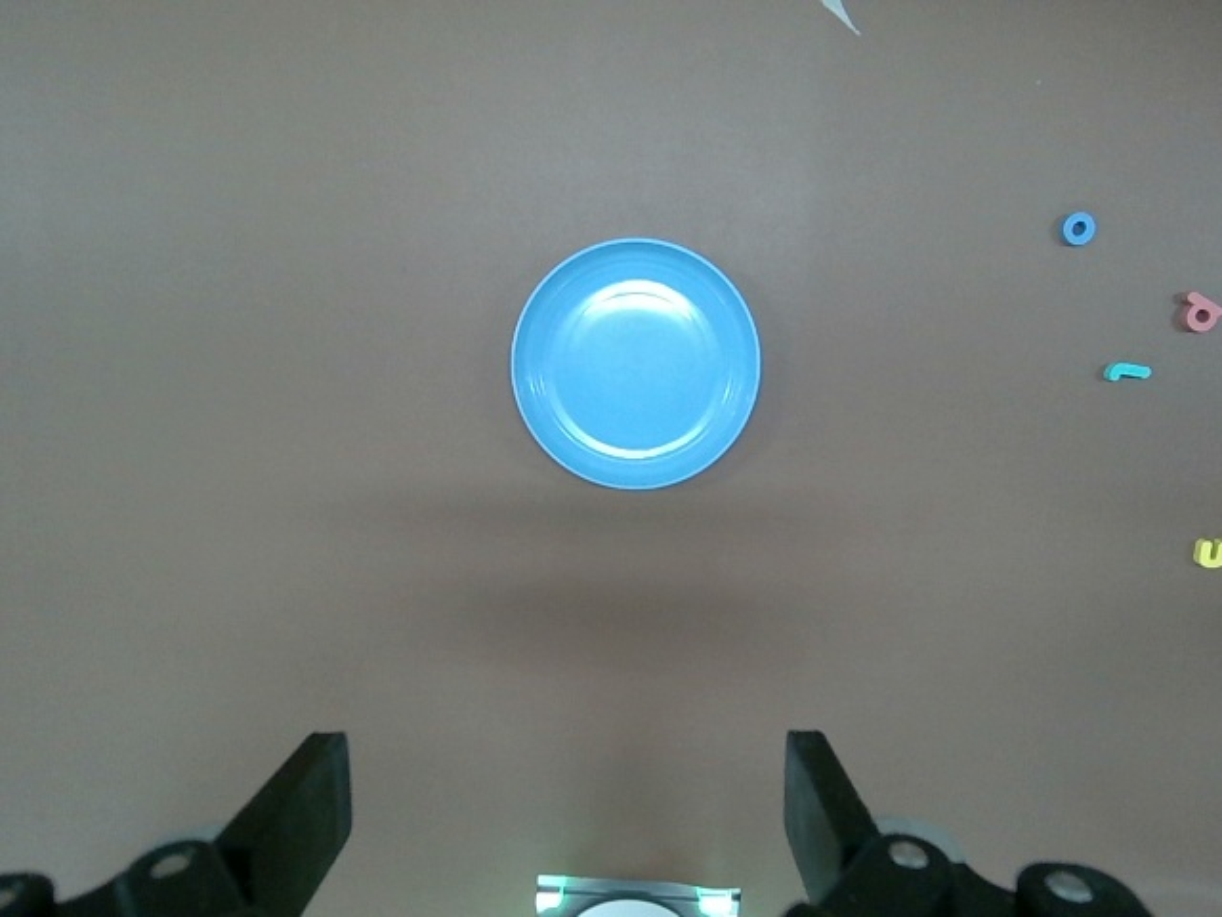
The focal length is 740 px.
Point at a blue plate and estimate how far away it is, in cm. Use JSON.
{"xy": [634, 362], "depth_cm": 60.3}
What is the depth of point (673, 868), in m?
0.698
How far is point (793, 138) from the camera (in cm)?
57.5
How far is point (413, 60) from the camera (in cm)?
56.6
